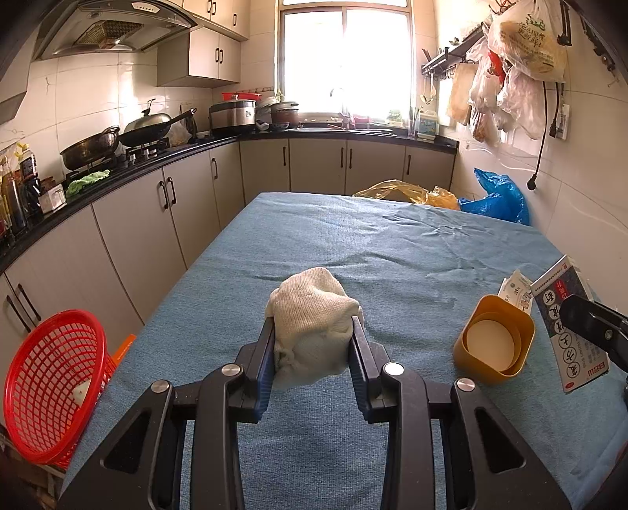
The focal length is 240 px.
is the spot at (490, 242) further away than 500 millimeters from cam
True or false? False.
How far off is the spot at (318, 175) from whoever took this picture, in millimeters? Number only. 1487
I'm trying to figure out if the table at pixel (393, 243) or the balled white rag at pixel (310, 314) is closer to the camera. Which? balled white rag
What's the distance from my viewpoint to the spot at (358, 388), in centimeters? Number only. 7.9
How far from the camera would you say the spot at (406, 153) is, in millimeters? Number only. 1301
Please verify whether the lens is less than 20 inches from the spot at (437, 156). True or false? False.
